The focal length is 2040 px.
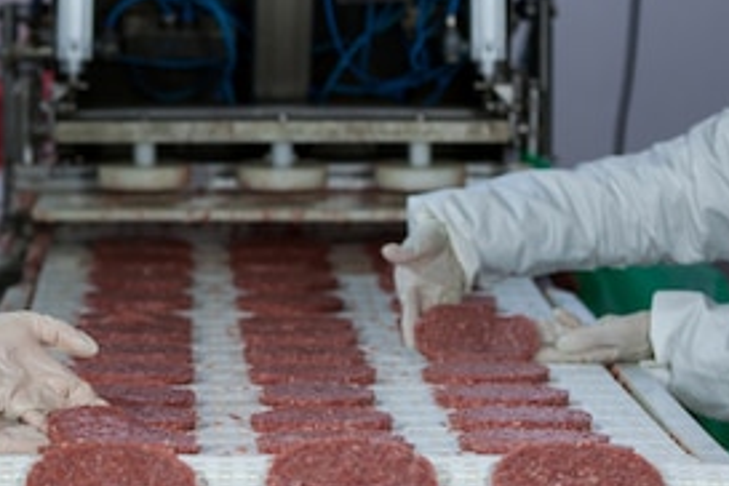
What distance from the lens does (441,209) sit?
3.46 meters

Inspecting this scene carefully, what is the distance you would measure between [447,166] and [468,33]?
320 mm

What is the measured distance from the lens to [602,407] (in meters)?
2.86

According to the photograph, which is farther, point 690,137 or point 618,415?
point 690,137

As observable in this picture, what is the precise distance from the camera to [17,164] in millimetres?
4167

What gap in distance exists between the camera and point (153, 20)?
4.34m

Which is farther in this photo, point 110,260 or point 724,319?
point 110,260

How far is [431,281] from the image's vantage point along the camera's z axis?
3.48m

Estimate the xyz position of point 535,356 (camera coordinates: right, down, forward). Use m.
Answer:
(0.26, 0.17, 3.17)

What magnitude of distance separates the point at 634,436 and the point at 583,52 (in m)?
4.42

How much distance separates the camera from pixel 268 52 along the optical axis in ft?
13.8

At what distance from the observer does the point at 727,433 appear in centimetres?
400

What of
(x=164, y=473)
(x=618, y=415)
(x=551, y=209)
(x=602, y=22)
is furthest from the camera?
(x=602, y=22)

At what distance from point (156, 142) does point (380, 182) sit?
0.46m

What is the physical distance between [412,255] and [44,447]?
1.05 m

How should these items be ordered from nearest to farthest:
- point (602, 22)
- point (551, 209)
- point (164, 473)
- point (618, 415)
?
point (164, 473) < point (618, 415) < point (551, 209) < point (602, 22)

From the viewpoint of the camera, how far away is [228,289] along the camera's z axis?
3740 mm

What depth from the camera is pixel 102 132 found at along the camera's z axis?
3983 mm

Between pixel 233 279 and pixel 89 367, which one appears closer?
pixel 89 367

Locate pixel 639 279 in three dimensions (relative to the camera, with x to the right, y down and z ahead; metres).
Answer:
(0.56, 0.07, 4.20)

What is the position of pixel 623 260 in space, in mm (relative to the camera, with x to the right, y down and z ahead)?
(457, 30, 3648)

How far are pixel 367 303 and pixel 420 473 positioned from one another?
1256 mm

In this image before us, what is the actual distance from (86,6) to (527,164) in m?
0.95
